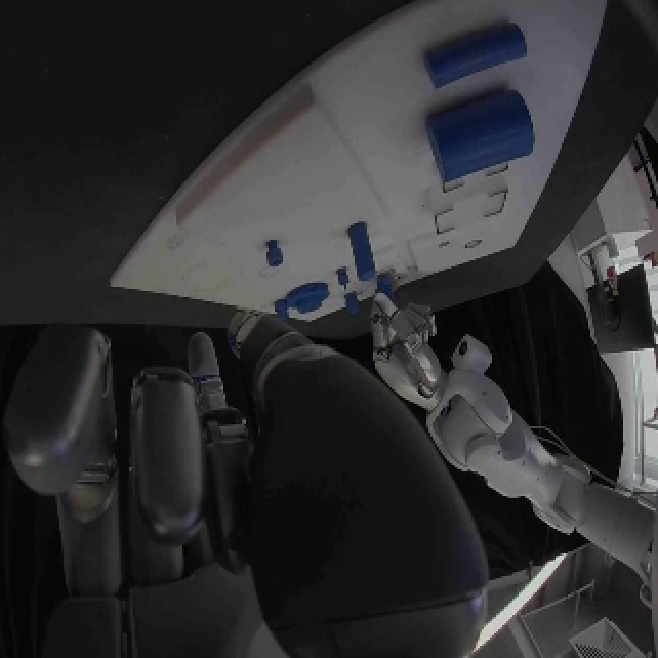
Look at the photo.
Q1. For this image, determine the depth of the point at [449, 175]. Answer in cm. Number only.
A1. 16.0

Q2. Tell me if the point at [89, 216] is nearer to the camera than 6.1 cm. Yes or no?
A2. no

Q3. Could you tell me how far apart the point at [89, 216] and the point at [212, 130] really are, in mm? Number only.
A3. 99

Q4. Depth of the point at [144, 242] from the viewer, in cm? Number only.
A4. 17.8

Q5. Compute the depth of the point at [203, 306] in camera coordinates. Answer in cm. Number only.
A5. 34.0

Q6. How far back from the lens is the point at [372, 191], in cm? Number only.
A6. 19.8

